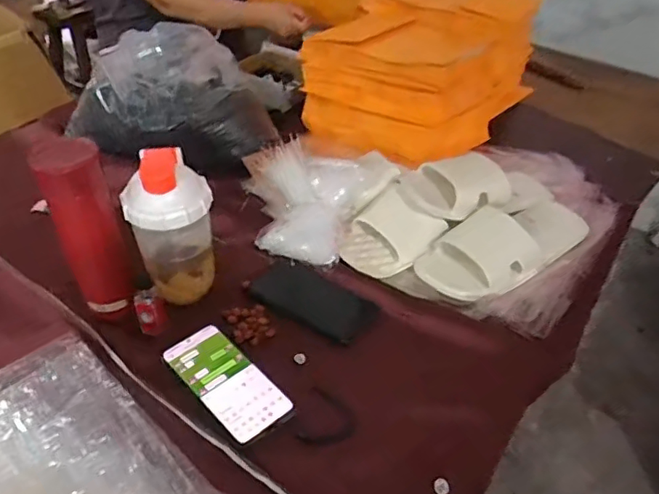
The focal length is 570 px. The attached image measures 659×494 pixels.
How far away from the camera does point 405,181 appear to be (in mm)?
868

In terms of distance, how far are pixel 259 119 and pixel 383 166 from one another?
23.7 centimetres

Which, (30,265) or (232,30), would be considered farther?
(232,30)

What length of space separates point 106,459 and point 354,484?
0.243 meters

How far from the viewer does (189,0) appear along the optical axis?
1.354 metres

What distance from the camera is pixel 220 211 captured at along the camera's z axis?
91.8 cm

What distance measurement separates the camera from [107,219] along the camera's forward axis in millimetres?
643

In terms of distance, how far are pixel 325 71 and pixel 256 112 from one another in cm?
16.0

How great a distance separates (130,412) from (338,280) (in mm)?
307

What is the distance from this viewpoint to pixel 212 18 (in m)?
1.367

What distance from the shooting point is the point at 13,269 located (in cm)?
77.2

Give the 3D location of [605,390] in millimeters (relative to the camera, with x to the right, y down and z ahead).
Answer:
(839, 439, 1730)

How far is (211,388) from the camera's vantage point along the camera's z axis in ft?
2.022

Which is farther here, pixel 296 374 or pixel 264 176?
pixel 264 176

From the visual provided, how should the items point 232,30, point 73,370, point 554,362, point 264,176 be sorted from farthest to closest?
1. point 232,30
2. point 264,176
3. point 554,362
4. point 73,370

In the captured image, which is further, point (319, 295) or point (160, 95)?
point (160, 95)

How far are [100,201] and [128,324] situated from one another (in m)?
0.164

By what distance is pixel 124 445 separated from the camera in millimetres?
549

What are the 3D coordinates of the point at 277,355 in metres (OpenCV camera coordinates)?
(-0.062, 0.130, 0.672)

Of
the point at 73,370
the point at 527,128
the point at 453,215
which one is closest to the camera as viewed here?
the point at 73,370

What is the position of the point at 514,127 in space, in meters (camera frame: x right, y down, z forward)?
(0.410, -0.262, 1.319)

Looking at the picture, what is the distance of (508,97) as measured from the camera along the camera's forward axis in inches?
47.38

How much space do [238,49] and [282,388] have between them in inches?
42.29
